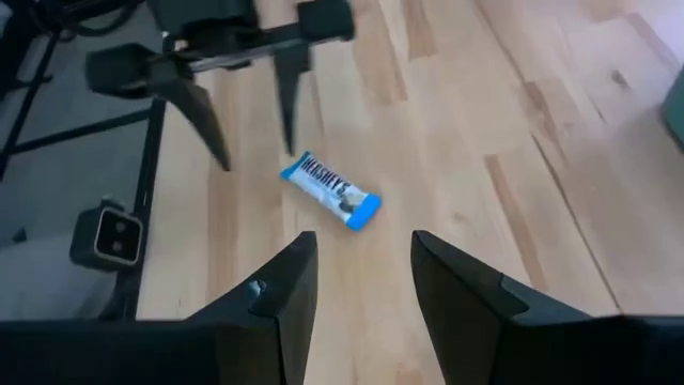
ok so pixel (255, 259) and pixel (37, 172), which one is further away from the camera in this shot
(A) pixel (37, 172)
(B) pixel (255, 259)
(A)
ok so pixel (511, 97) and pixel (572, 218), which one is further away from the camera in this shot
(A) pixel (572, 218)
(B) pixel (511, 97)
(B)
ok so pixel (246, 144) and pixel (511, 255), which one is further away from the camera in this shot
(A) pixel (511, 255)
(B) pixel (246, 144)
(B)
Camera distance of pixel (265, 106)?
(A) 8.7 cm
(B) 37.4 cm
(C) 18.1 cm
(B)
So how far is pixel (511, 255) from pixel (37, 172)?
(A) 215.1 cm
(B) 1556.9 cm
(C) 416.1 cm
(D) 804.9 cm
(A)
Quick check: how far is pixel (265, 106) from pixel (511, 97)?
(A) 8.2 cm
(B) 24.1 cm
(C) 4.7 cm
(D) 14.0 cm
(B)
